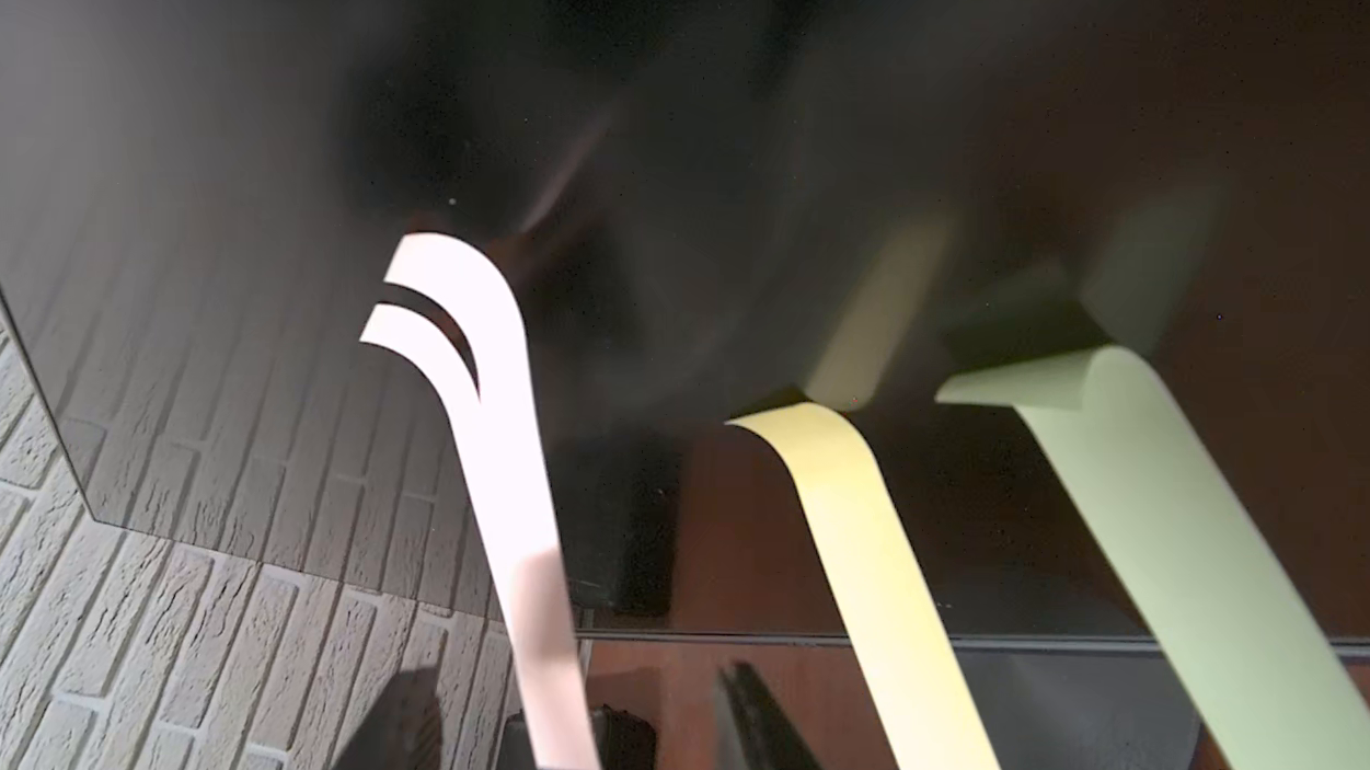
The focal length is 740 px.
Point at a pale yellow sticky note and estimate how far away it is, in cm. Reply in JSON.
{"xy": [871, 565], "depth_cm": 13.4}
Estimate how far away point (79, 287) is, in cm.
14.7
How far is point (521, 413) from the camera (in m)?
0.104
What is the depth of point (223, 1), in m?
0.077
